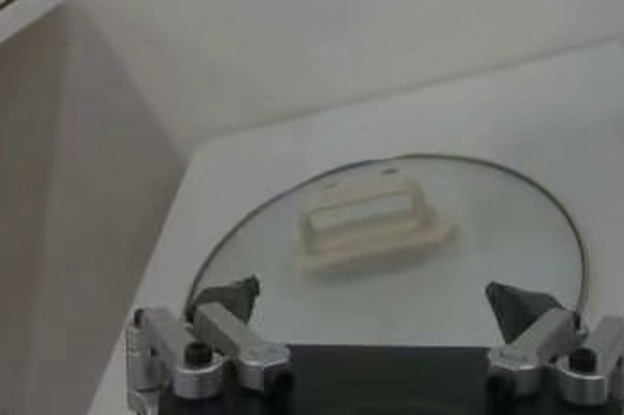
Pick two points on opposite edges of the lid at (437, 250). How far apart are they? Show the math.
True size ≈ 27.6 cm
Edge pixels: (215, 250), (584, 250)
Apparent size = 584 - 215 = 369 px
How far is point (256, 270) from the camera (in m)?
0.435
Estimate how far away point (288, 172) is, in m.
0.553
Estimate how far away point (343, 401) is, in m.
0.141
